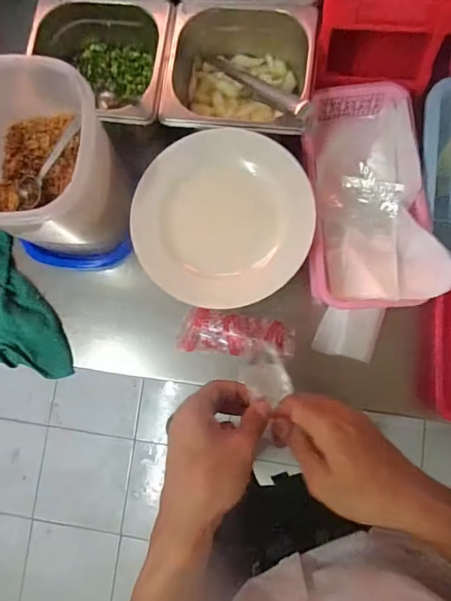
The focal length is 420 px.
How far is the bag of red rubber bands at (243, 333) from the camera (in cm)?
53.0
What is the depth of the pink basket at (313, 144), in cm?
50.0
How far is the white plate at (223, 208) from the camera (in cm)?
46.5
